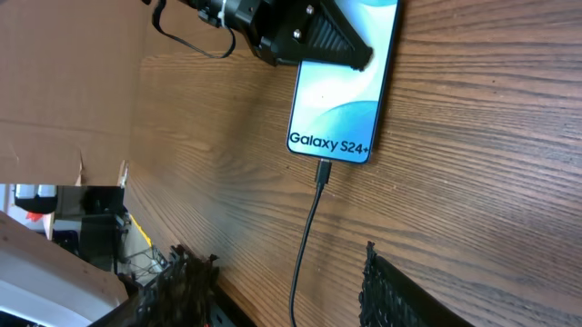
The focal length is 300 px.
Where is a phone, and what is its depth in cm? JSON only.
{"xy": [338, 91], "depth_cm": 25.9}
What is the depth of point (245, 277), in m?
0.41
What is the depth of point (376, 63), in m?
0.26
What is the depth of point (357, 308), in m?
0.28
